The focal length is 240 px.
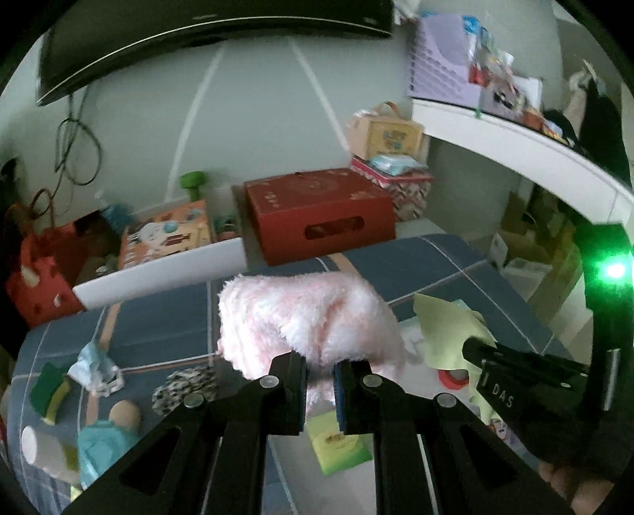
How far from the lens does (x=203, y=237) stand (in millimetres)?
454

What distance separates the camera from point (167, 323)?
316mm

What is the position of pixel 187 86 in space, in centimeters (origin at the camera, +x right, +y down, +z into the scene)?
(-32.8, -47.5, 41.8)

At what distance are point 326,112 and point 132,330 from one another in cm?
71.4

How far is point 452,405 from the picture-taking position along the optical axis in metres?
0.061

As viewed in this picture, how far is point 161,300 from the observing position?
35.3cm

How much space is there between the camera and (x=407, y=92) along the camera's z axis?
59.9cm

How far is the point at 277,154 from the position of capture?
0.637m

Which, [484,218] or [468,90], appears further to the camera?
[484,218]

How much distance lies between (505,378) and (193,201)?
27.59 inches

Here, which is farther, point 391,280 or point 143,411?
point 391,280

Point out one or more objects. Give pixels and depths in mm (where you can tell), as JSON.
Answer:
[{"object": "red box", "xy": [319, 216], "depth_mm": 512}, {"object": "pink fluffy cloth", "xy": [305, 317], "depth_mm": 92}, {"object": "green indicator light", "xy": [615, 270]}]

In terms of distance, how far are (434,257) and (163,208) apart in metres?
0.709

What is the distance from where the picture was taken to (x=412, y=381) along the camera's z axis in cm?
25.0

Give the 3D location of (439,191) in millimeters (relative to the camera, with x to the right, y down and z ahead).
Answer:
(554, -367, 952)

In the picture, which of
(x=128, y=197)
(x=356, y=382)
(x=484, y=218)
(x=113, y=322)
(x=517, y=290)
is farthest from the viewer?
(x=484, y=218)

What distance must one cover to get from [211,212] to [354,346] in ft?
2.137

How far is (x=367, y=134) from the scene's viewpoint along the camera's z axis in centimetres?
58.4
